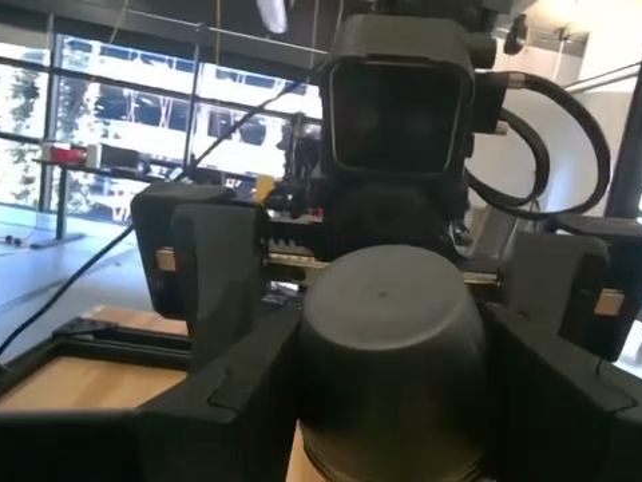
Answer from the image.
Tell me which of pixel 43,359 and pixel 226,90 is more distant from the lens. pixel 226,90
